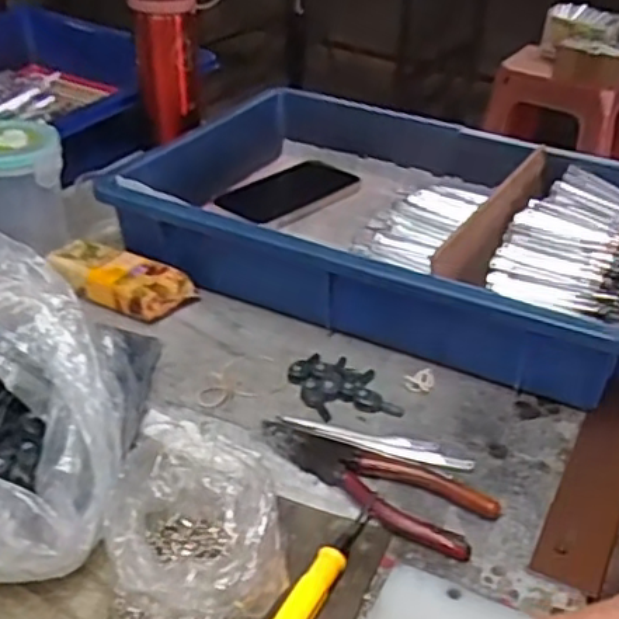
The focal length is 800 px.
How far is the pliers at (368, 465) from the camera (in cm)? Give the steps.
Edges: (269, 420), (495, 519)
Actual size across the line of sight: about 14.8 cm
Size in the image = sqrt((495 - 269)^2 + (519 - 420)^2) = 247 px
Distance from the camera = focal length * actual size / size in the image = 800 * 14.8 / 247 = 47.9 cm
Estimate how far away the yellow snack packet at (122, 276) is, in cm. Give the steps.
Edges: (47, 255), (186, 305)
Actual size across the line of sight: about 11.5 cm
Size in the image = sqrt((186 - 47)^2 + (305 - 255)^2) = 148 px
Distance from the camera = focal length * actual size / size in the image = 800 * 11.5 / 148 = 62.2 cm
